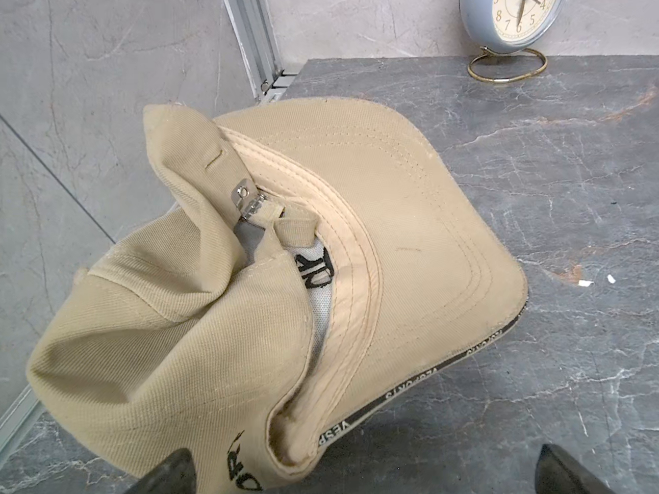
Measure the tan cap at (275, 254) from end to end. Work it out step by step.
Real size: about 22.6 cm
Edges: (52, 416), (429, 144)
Size in pixels = sqrt((429 - 52)^2 + (416 - 144)^2) = 465 px
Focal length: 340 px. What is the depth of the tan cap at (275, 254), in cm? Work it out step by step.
Distance from the camera = focal length * real size / size in pixels = 340 * 22.6 / 465 = 16.5 cm
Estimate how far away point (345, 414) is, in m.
0.115
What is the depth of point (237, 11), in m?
0.389
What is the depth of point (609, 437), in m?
0.142
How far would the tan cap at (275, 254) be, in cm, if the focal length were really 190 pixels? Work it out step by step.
Distance from the camera = focal length * real size / size in pixels = 190 * 22.6 / 465 = 9.2 cm
